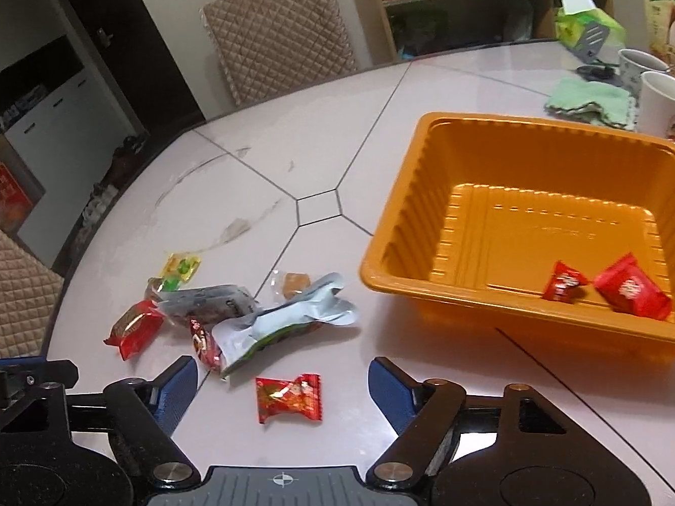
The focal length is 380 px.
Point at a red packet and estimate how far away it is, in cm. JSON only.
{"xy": [279, 396], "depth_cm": 24.1}
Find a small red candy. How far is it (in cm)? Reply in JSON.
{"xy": [564, 285], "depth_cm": 20.6}
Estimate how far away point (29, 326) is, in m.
0.84
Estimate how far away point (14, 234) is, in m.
1.75
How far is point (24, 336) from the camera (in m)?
0.83
